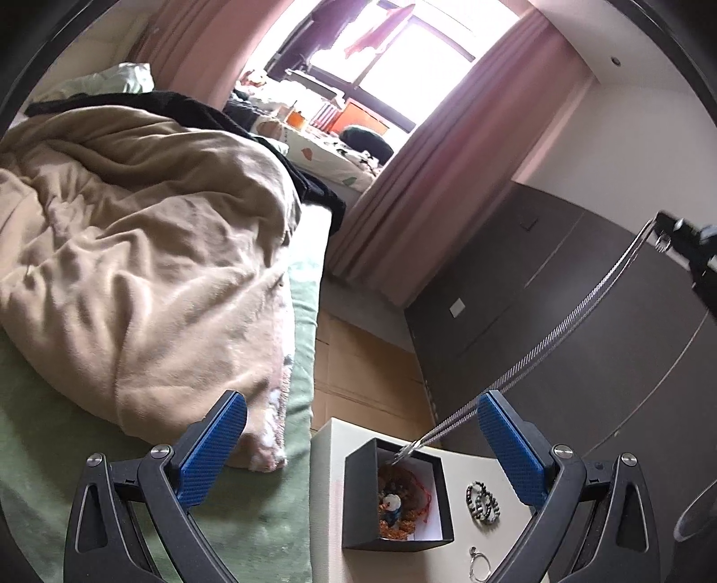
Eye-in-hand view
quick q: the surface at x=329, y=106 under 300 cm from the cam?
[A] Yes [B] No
[A] Yes
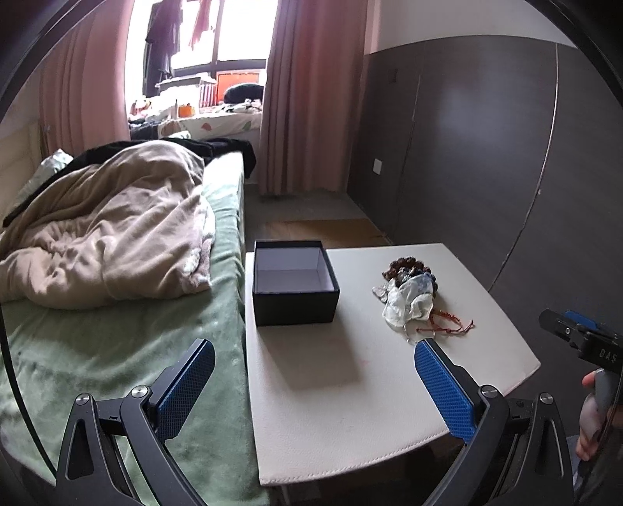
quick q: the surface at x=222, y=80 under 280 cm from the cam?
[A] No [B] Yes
[B] Yes
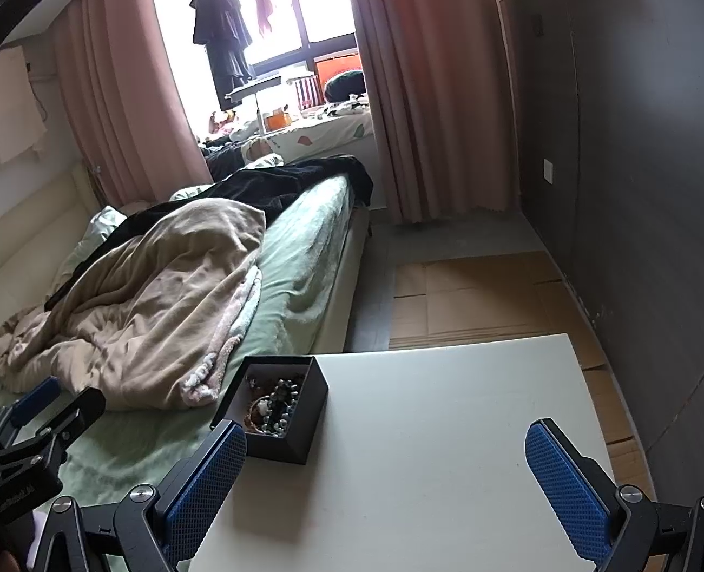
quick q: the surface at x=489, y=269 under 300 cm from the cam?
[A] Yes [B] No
[A] Yes
